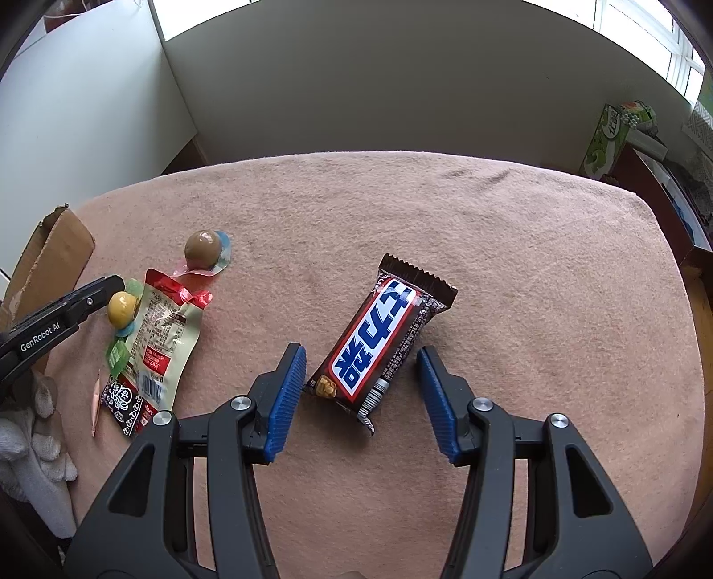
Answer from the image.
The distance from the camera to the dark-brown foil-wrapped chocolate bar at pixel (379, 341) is one hundred seven millimetres.
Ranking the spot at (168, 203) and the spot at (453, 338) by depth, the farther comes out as the spot at (168, 203).
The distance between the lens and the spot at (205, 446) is sixty-one millimetres.
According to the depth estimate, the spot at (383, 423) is one hundred eight millimetres from the camera.
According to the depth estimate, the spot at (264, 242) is one hundred sixty-nine millimetres from the camera.
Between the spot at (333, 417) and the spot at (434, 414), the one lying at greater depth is the spot at (333, 417).
